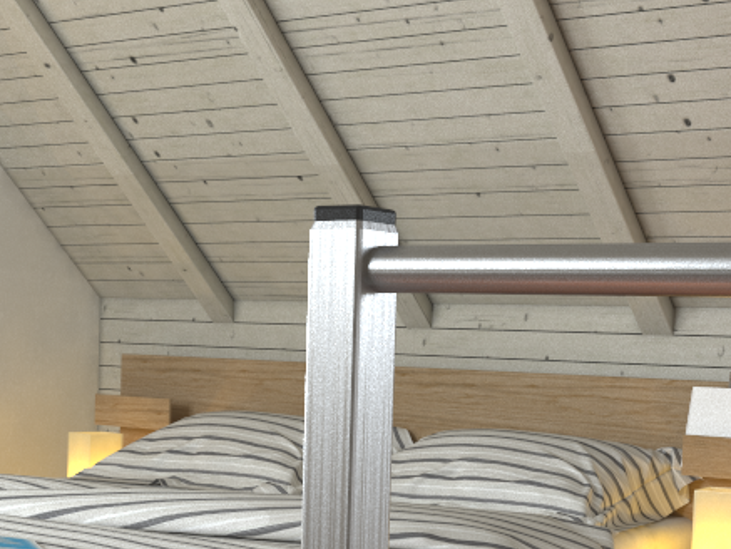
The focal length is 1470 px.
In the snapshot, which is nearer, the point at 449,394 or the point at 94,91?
the point at 449,394

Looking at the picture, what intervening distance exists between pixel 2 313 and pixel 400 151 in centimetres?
126

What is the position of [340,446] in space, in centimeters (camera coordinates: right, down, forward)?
(-1, 8, 73)

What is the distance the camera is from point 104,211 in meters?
3.66

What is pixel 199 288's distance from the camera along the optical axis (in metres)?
3.62

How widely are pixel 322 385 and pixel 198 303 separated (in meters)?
3.03

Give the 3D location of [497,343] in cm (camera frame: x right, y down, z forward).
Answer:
(29, 15, 317)

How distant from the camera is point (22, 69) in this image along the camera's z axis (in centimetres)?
341

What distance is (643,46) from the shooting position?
8.20ft

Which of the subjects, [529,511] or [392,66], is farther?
[392,66]

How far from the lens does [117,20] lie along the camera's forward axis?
313 cm

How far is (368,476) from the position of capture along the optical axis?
73 cm

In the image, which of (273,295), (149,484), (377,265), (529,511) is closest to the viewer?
(377,265)

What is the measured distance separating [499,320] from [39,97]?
1.16m

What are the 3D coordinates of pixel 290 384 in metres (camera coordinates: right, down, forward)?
(-0.17, 0.25, 3.40)

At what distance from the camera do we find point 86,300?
3937mm

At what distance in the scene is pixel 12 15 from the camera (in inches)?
127

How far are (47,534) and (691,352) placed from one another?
1.36 metres

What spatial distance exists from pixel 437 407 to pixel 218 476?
483 millimetres

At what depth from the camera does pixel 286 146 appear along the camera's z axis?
315 cm

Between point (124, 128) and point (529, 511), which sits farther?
point (124, 128)

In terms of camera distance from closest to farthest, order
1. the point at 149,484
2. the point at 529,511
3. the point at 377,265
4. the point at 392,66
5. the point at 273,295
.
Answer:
the point at 377,265 < the point at 529,511 < the point at 392,66 < the point at 149,484 < the point at 273,295

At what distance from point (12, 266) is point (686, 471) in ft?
6.10
